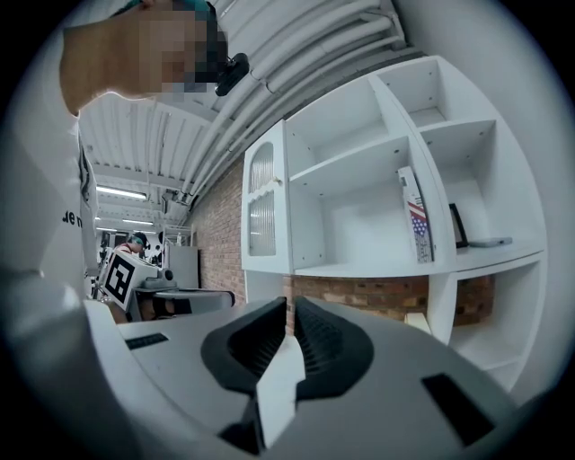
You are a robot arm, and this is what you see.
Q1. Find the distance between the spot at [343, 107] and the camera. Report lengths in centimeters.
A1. 43.6 centimeters

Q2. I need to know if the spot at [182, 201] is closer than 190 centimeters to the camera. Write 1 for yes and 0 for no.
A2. 0

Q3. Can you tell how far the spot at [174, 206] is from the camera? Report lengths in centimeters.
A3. 286.1 centimeters

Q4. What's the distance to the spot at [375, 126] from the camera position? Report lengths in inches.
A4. 18.9 inches

